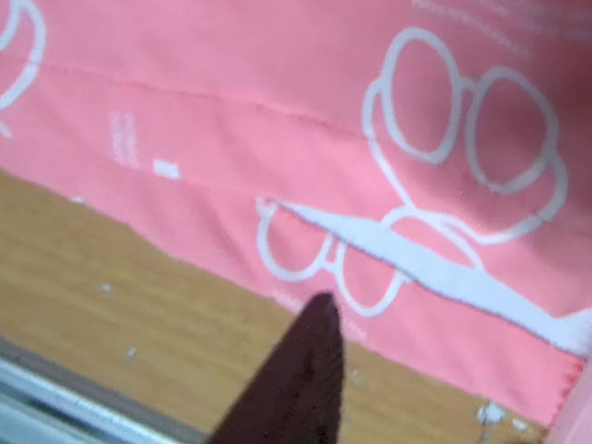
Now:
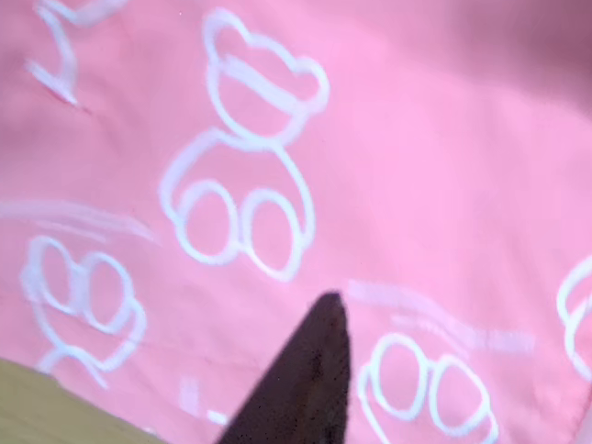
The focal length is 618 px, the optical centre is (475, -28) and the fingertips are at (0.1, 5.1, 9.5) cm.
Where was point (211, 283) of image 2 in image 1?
out of view
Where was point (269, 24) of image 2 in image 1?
out of view
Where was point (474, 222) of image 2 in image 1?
out of view
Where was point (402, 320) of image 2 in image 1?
[427, 4]
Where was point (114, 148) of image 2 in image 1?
out of view
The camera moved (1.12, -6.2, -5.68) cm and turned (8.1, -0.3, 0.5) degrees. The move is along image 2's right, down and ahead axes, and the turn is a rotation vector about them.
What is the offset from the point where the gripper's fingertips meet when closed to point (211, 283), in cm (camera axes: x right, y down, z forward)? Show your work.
Same point in image 1: out of view, so can't triangulate
Depth by eye ≈ 16.1 cm
Right of the camera ≈ -6.9 cm
Down from the camera ≈ 7.6 cm
From the fingertips = (right, down, depth) - fingertips = (-6.9, 7.6, 16.1) - (0.1, 5.1, 9.5) = (-7.0, 2.5, 6.6) cm
Between the fingers? no
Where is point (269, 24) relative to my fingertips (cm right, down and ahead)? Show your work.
Same point in image 1: out of view, so can't triangulate
Depth by eye ≈ 13.9 cm
Right of the camera = (x - centre x) · depth / focal length = (269 - 475) · 13.9 / 618 = -4.6 cm
Down from the camera = (y - centre y) · depth / focal length = (24 - (-28)) · 13.9 / 618 = 1.2 cm
From the fingertips = (right, down, depth) - fingertips = (-4.6, 1.2, 13.9) - (0.1, 5.1, 9.5) = (-4.7, -3.9, 4.4) cm
Between the fingers? no
